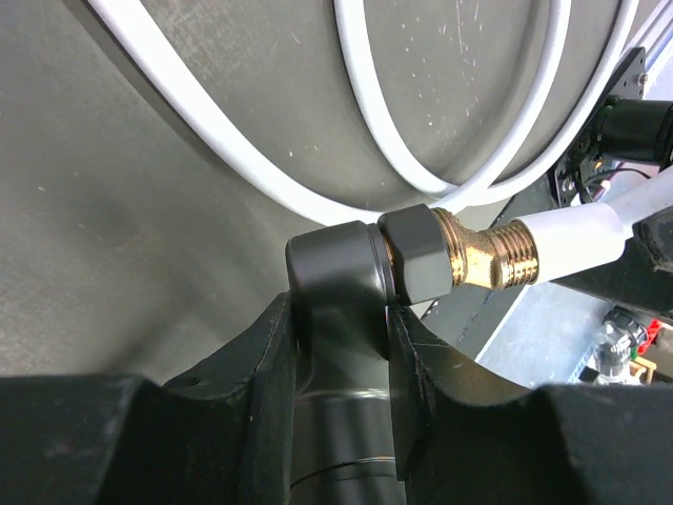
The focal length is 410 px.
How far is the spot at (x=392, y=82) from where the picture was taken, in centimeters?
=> Depth: 24.3 centimeters.
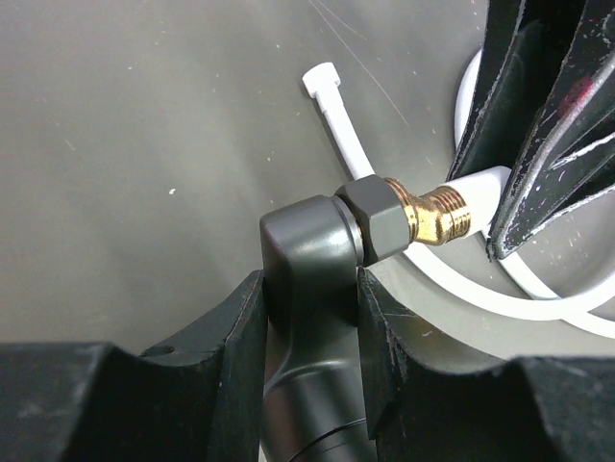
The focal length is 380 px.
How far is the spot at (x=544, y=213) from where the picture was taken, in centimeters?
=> Depth: 14.2 centimeters.
